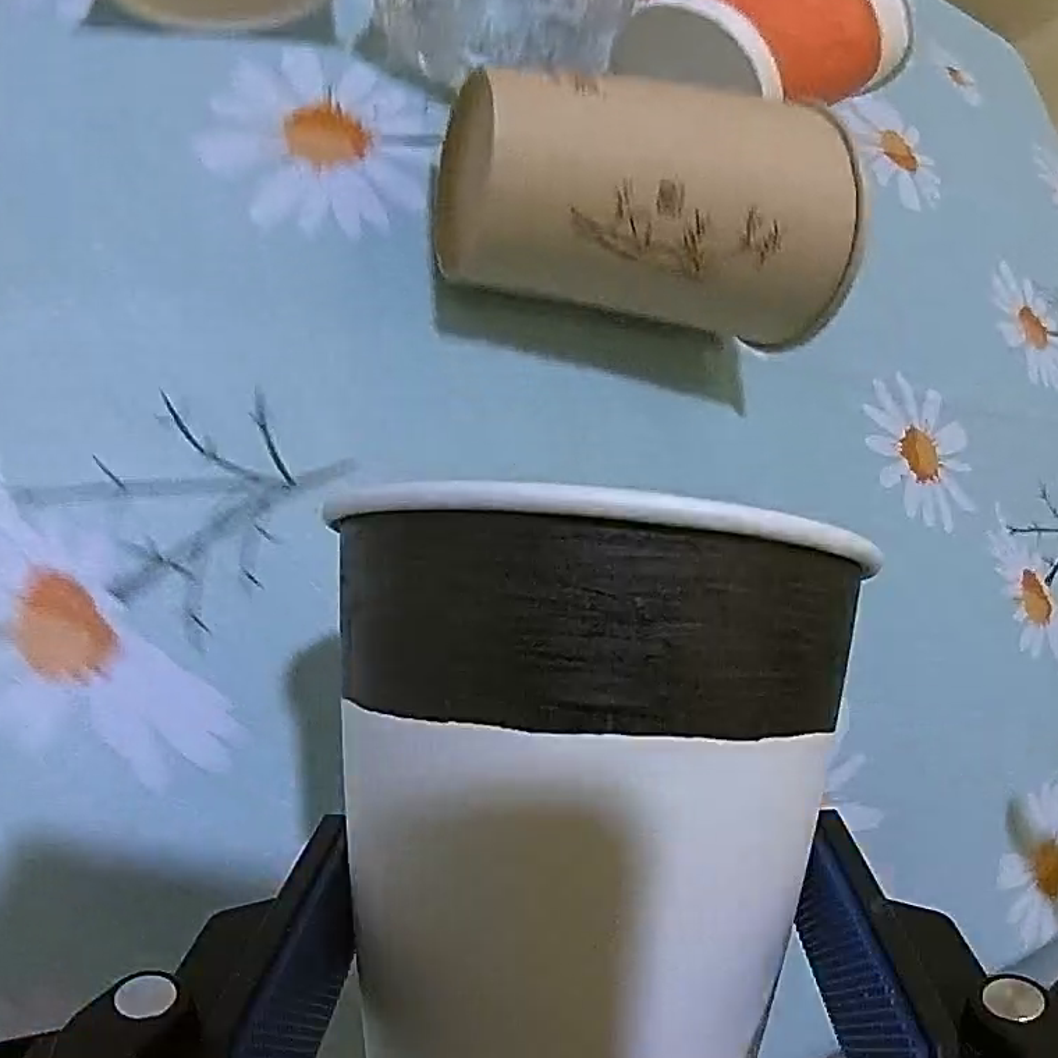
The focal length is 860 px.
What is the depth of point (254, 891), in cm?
15.1
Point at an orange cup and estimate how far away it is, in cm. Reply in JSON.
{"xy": [802, 13], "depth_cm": 20.3}
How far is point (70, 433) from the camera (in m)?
0.148
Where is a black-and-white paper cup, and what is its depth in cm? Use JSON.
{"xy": [593, 692], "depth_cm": 8.4}
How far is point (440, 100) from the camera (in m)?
0.205
